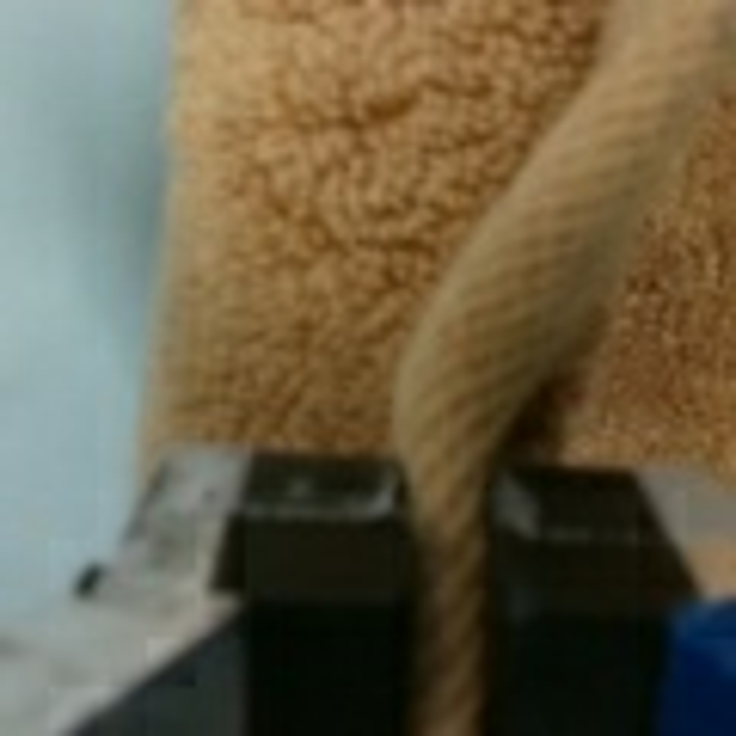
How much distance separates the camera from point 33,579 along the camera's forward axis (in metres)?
0.201

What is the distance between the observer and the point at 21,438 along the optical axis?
191 millimetres

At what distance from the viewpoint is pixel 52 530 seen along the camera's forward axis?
19.7cm

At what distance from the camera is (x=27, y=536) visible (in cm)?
19.8

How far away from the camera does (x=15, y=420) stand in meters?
0.191

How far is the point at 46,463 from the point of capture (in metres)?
0.192

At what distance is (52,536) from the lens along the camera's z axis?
0.648 ft
